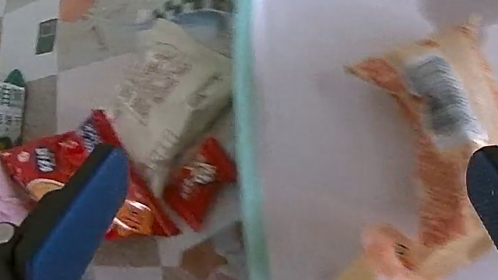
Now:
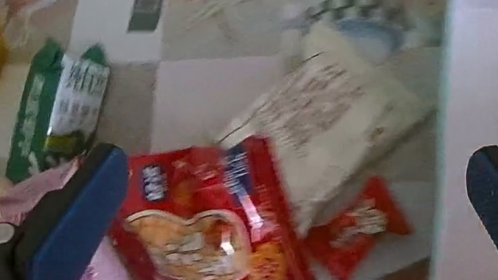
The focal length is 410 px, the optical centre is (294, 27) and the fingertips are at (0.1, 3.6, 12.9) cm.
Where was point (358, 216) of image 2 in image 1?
[191, 169]
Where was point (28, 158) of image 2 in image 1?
out of view
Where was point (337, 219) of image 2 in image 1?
[180, 174]
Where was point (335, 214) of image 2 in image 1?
[179, 170]
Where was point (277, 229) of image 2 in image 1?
[134, 186]
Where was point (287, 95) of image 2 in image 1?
[132, 80]
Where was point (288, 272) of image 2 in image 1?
[154, 225]
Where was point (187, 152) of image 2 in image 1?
[69, 135]
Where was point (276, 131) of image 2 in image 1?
[128, 108]
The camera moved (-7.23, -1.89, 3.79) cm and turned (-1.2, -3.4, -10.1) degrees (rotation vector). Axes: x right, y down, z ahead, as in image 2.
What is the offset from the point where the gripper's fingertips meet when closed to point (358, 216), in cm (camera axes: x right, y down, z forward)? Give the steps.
Match in image 1: (191, 169)
Lens distortion: too large to triangulate
Depth by eye ≈ 14.6 cm
Right of the camera ≈ 2.5 cm
Down from the camera ≈ 7.4 cm
Offset = (right, down, depth) − fingertips = (2.5, 7.4, 14.6) − (0.1, 3.6, 12.9) = (2.4, 3.8, 1.7) cm
If I closed now, would that point be between the fingertips? no
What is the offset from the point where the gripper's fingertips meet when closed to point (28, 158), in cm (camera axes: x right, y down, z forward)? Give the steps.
Match in image 1: out of view, so can't triangulate
Depth by eye ≈ 15.4 cm
Right of the camera ≈ -12.3 cm
Down from the camera ≈ 6.1 cm
Offset = (right, down, depth) − fingertips = (-12.3, 6.1, 15.4) − (0.1, 3.6, 12.9) = (-12.4, 2.5, 2.5) cm
If I closed now, would that point be between the fingertips? no
